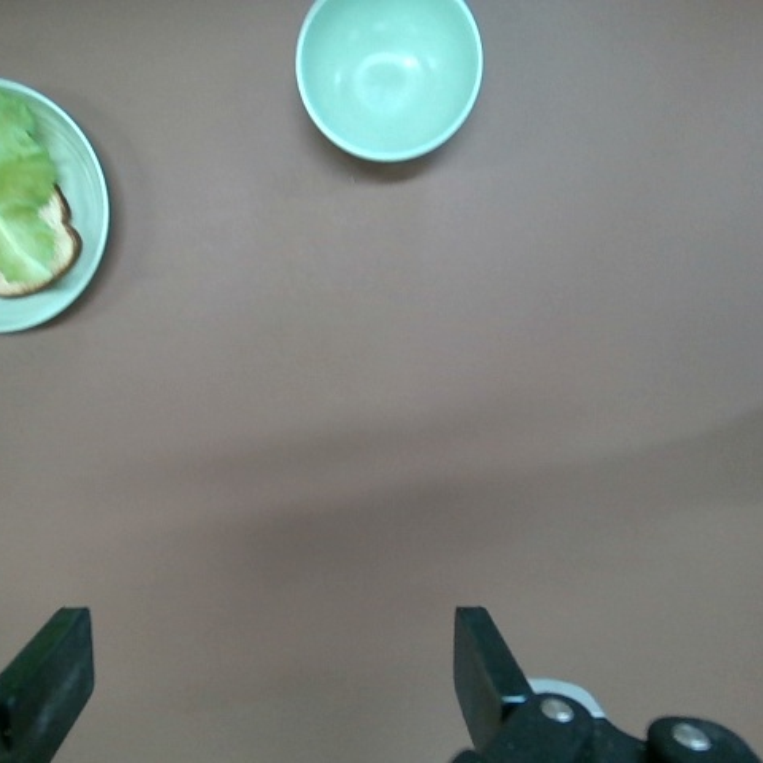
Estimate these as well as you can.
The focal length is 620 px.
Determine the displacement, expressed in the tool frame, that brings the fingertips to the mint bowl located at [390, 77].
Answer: 0.070 metres right / 0.279 metres up / 0.345 metres forward
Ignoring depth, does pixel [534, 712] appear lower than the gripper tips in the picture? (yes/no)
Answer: yes
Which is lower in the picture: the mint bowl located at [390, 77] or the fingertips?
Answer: the fingertips
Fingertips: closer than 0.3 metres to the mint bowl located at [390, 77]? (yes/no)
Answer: no
